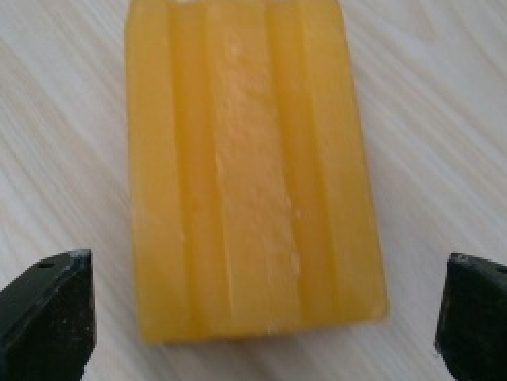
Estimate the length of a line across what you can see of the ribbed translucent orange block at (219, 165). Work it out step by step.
Actual size ≈ 6.8 cm
Edge pixels: (130, 171), (362, 156)
Size in pixels = √((362 − 130)² + (171 − 156)²) = 232 px
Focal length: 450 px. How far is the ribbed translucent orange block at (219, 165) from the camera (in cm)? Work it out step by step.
Depth = focal length × actual size / size in pixels = 450 × 6.8 / 232 = 13.2 cm
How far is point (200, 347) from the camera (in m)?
0.15
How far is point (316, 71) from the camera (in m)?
0.14
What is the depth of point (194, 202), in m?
0.13
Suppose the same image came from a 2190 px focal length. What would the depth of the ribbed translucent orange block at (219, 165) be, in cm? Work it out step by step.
Depth = focal length × actual size / size in pixels = 2190 × 6.8 / 232 = 64.2 cm
